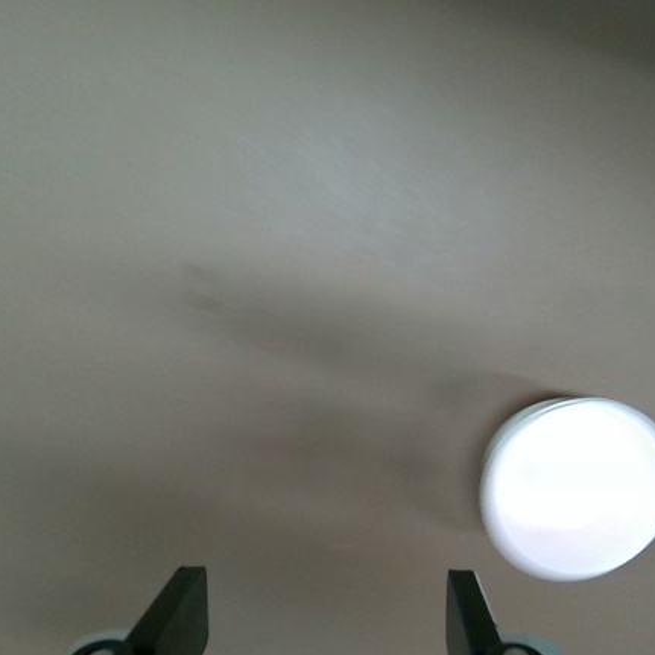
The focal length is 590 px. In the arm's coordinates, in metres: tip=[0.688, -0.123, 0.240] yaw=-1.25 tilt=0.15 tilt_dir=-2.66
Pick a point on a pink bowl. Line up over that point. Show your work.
Pink bowl: pixel (579, 487)
Spot straight below the gripper: (339, 374)
Gap right in the image ≈ 0.170 m
Gap up in the image ≈ -0.083 m
Image right, in the arm's axes = (cos(yaw), sin(yaw)) = (cos(-1.25), sin(-1.25)) = (0.315, -0.949)
Image up, in the arm's axes = (-sin(yaw), cos(yaw)) = (0.949, 0.315)
Move = gap right × image right + gap up × image up = 0.170 × (0.315, -0.949) + (-0.083) × (0.949, 0.315) = (-0.025, -0.187) m
Target = tip + move = (0.688, -0.123) + (-0.025, -0.187) = (0.663, -0.310) m
Distance to move = √((-0.025)² + (-0.187)²) = 0.189 m
Lined up before the move (within 0.02 m)? 0.189 ≥ 0.02, so no
